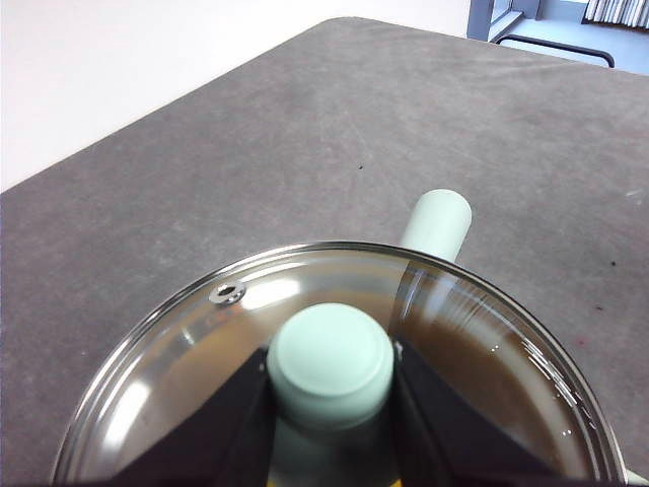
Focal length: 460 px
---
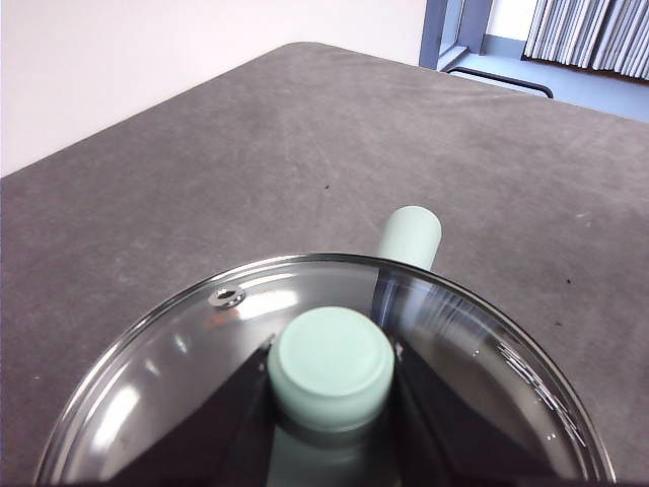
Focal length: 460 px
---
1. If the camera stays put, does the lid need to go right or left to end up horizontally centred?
Right.
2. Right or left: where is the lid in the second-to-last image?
Right.
